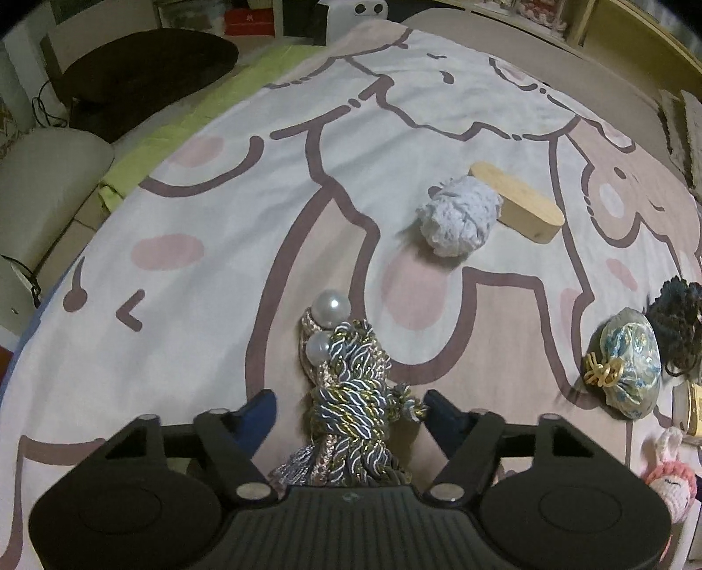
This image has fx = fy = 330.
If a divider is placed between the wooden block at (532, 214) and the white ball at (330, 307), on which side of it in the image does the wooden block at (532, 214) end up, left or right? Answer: Right.
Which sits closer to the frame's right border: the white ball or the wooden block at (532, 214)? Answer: The wooden block.
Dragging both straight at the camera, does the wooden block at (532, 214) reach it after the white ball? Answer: Yes.
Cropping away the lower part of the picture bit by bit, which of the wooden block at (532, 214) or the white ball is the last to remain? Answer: The wooden block.
